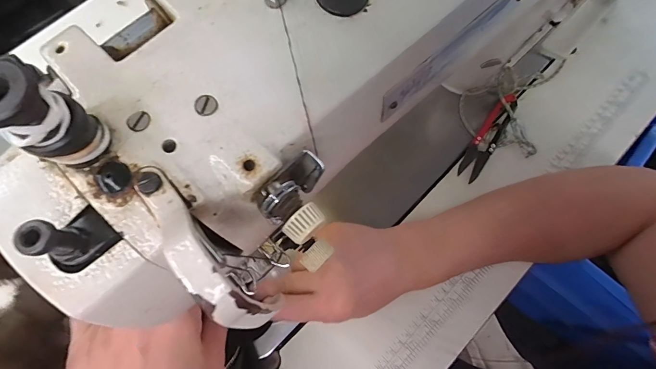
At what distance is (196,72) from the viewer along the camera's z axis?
0.433ft

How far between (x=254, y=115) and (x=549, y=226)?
0.272m

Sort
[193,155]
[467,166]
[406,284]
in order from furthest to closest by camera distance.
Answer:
1. [467,166]
2. [406,284]
3. [193,155]

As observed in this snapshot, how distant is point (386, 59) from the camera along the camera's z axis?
142mm

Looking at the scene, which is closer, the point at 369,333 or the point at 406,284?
the point at 406,284

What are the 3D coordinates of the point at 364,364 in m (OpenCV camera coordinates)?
(0.032, 0.157, 0.311)

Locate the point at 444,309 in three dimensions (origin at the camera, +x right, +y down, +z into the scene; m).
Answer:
(0.106, 0.114, 0.325)

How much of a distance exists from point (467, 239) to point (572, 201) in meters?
0.091

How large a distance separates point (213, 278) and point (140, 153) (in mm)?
58

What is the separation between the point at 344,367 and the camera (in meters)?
0.313

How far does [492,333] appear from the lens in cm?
48.2

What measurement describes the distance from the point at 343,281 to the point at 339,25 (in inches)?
7.05

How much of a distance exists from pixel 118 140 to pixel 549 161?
38.8 centimetres

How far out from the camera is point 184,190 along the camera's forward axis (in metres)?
0.120

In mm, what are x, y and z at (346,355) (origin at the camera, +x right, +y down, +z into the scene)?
(17, 151, 315)

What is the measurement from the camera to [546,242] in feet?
0.969

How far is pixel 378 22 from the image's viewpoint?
0.461 feet

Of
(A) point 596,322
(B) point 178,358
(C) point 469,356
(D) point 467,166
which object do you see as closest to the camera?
(B) point 178,358

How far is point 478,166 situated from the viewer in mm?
359

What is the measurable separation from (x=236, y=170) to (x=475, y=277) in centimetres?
28.2

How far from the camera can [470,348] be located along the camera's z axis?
0.454 m

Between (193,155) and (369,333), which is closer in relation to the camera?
(193,155)

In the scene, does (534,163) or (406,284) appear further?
(534,163)
